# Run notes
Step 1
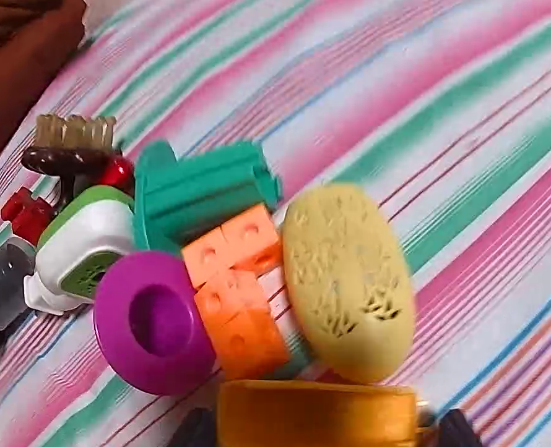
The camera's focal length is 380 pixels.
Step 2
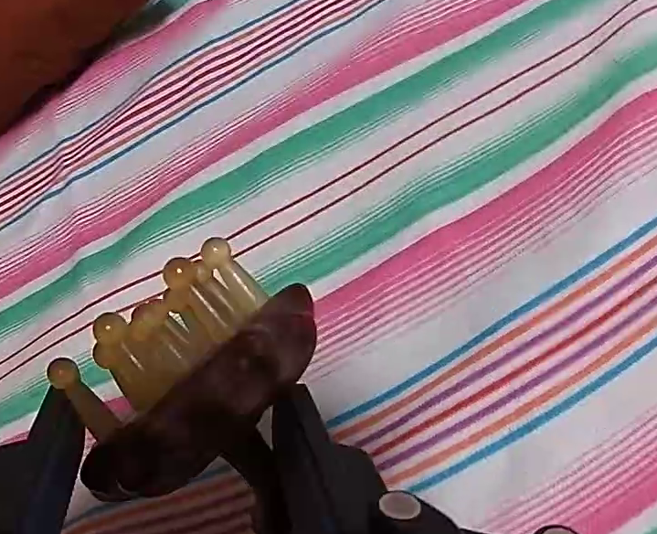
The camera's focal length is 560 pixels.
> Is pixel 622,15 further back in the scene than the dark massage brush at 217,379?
yes
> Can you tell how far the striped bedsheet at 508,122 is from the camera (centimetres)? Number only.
19.5
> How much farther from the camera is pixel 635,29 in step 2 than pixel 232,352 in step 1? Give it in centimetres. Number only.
7.2
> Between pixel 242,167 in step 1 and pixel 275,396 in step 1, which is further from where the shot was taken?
pixel 242,167 in step 1
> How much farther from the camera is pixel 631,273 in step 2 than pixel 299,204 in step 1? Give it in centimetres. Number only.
2.9
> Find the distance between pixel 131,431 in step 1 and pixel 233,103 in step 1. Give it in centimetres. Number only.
17.1
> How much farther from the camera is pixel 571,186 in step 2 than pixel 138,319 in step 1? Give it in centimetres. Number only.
5.6
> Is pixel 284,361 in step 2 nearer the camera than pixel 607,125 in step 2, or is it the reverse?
pixel 284,361 in step 2
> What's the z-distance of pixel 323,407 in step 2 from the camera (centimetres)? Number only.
17.1
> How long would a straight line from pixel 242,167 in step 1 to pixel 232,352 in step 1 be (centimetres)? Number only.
6.6
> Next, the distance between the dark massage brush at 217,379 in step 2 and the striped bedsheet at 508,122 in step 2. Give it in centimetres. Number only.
14.8
